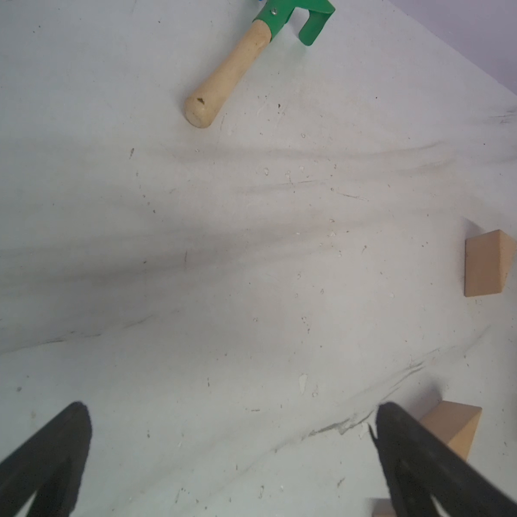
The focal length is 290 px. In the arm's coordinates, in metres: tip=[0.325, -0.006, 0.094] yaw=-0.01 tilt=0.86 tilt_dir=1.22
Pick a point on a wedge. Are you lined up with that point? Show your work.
Wedge: at (453, 427)
Going straight down, the gripper lands at: (187, 394)
Offset right in the image ≈ 0.186 m
Offset up in the image ≈ -0.026 m
Image right, in the arm's axes = (cos(yaw), sin(yaw)) = (cos(-0.01), sin(-0.01)) = (1.000, -0.010)
Image up, in the arm's axes = (-sin(yaw), cos(yaw)) = (0.010, 1.000)
Move = offset right × image right + offset up × image up = 0.186 × (1.000, -0.010) + (-0.026) × (0.010, 1.000) = (0.186, -0.028) m
Target = tip + move = (0.325, -0.006) + (0.186, -0.028) = (0.511, -0.034) m
Distance to move = √(0.186² + (-0.028)²) = 0.188 m
Lined up (within 0.02 m)? 0.188 ≥ 0.02, so no
